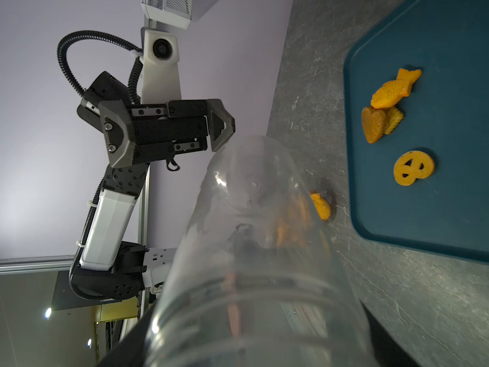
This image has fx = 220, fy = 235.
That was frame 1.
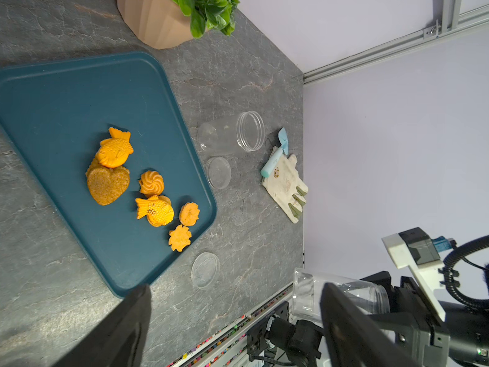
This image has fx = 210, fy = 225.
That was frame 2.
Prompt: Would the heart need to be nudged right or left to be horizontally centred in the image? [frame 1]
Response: Left

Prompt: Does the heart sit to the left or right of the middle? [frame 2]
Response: Left

